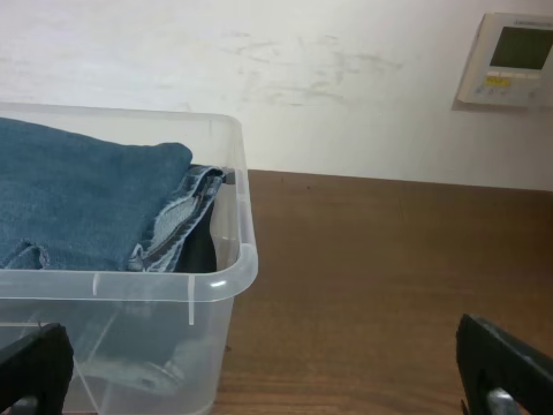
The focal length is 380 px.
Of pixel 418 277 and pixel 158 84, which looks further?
pixel 158 84

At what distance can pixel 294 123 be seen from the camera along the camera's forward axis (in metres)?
0.60

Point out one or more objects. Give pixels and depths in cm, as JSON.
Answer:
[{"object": "thermostat panel", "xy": [528, 61], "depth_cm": 55.6}]

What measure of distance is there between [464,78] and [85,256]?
57.4 centimetres

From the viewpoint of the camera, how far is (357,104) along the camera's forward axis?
585 millimetres

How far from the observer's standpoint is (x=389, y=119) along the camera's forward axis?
1.968 feet

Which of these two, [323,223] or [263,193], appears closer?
[323,223]

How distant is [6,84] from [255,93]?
381 millimetres

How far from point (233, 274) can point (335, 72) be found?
46.7 centimetres

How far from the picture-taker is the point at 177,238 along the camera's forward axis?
0.798 feet

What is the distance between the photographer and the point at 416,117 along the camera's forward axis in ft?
1.97

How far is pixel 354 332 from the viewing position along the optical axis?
342 millimetres

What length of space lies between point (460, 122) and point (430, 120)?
48 millimetres

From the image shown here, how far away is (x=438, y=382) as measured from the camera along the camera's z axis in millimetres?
308

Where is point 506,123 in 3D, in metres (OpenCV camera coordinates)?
(0.361, -0.132, 0.613)

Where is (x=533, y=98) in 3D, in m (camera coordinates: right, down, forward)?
(0.384, -0.163, 0.585)

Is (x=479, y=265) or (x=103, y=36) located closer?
(x=479, y=265)

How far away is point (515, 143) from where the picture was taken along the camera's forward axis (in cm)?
63.2
